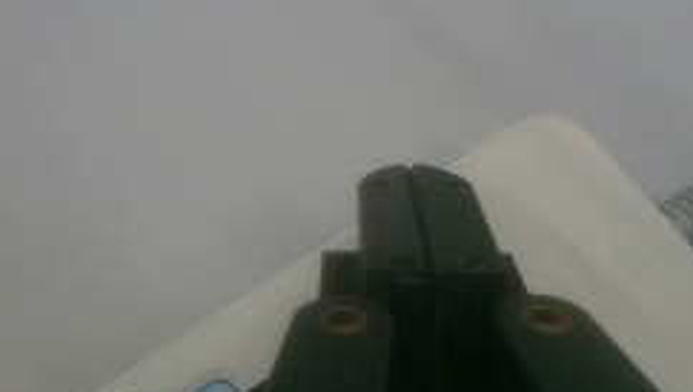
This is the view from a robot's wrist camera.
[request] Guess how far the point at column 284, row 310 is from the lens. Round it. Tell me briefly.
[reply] Around 11 centimetres.
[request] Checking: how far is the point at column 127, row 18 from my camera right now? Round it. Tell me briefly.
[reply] Looks like 17 centimetres.
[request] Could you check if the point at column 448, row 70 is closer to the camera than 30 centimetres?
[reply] yes
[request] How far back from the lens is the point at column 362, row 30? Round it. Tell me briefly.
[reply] I'd say 17 centimetres.
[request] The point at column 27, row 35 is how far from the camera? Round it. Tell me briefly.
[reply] The depth is 17 centimetres.
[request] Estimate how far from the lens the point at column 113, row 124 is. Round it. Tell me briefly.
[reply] 16 centimetres.
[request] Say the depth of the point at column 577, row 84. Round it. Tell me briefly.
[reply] Close to 16 centimetres.
